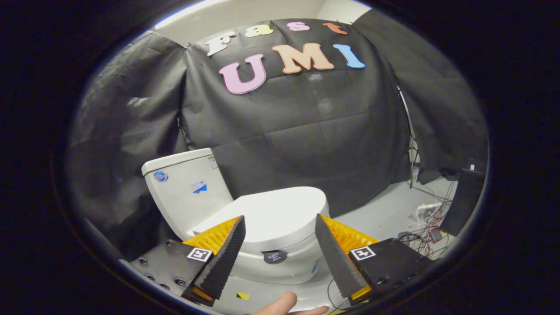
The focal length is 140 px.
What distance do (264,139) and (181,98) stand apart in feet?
2.387

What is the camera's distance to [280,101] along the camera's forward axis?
0.737m

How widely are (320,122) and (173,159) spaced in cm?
73.4

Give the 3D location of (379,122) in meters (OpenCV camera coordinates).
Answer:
(0.595, -0.287, 0.710)

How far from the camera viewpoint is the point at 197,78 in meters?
0.721

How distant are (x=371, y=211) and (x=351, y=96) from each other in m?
0.821

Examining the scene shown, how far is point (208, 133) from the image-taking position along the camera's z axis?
2.636 ft

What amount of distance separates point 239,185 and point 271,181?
209 millimetres

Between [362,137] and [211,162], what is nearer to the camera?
[211,162]

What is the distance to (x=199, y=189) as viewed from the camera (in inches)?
20.09

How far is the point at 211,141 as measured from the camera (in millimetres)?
811

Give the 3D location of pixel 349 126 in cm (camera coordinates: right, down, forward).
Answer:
(37.3, -23.7, 72.7)

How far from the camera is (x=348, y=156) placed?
0.765 meters

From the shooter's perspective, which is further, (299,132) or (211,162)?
(299,132)

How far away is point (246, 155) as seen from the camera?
818 millimetres

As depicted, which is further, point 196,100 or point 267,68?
point 196,100

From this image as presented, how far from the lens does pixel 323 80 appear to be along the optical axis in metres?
0.684

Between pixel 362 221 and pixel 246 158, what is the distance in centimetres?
81.6

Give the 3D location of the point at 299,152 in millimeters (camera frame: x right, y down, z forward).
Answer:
(89, -68, 782)

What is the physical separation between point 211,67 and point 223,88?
0.929ft

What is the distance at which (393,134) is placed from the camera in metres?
0.731
